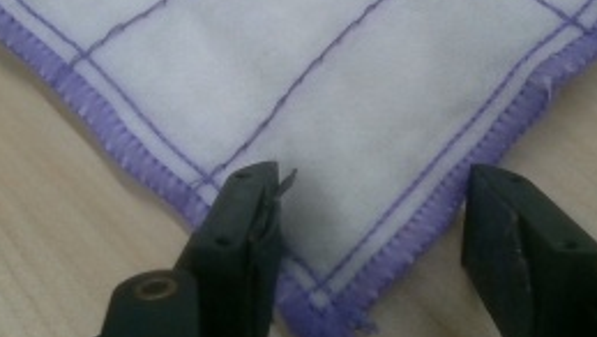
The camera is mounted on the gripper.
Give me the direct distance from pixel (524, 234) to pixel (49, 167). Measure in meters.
0.109 m
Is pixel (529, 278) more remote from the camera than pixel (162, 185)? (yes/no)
no
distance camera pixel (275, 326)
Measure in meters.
0.109 m
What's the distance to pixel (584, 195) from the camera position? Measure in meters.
0.110 m
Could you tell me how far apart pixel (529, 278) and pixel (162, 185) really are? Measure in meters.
0.084 m
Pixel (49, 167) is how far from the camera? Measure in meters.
0.126 m
